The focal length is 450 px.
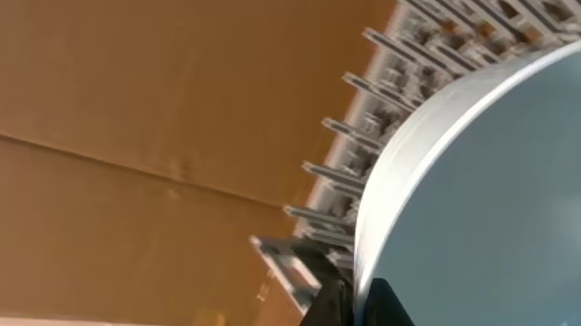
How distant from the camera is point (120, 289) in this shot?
1.934 ft

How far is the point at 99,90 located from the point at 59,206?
13.8 cm

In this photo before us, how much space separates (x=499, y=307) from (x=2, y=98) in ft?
1.636

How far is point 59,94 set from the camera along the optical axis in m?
0.494

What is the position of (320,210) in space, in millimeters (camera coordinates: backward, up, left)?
(-540, -57, -38)

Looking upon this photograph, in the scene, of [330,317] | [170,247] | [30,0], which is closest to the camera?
[330,317]

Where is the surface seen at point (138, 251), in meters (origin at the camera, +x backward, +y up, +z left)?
(-0.583, -0.110, 0.186)

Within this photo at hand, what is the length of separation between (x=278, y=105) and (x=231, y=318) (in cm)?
32.0

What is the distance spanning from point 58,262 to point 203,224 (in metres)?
0.165

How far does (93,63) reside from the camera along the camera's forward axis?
497 mm

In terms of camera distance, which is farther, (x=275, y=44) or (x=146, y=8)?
(x=275, y=44)

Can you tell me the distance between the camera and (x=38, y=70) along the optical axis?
18.89 inches

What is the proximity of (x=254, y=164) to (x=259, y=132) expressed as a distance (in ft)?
0.144

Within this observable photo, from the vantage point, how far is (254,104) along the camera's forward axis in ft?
1.918

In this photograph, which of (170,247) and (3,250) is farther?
(170,247)

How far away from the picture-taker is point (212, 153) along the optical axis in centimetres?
58.2

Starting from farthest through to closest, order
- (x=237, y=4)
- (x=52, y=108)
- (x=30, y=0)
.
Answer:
(x=237, y=4)
(x=52, y=108)
(x=30, y=0)

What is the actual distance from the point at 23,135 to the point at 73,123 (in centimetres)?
4.6

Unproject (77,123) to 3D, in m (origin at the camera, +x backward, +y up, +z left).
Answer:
(-0.510, 0.044, 0.228)

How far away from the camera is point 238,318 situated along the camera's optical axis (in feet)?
2.217

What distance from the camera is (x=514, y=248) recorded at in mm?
143

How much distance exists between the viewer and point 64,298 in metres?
0.564
